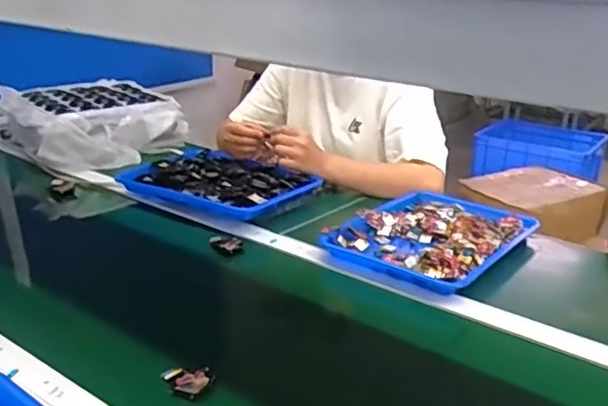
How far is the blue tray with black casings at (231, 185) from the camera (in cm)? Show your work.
Opposite edges: (116, 176), (320, 188)
Actual span ~ 39.1 cm
Span in pixels = sqrt((320 - 116)**2 + (188 - 176)**2) = 204 px
Focal length ~ 610 px
Depth = focal length * actual span / span in pixels = 610 * 39.1 / 204 = 116.9 cm
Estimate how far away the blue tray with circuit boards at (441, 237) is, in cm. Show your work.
Opposite edges: (318, 242), (539, 223)
Actual span ~ 36.2 cm
Span in pixels = sqrt((539 - 318)**2 + (242 - 223)**2) = 222 px
Depth = focal length * actual span / span in pixels = 610 * 36.2 / 222 = 99.5 cm
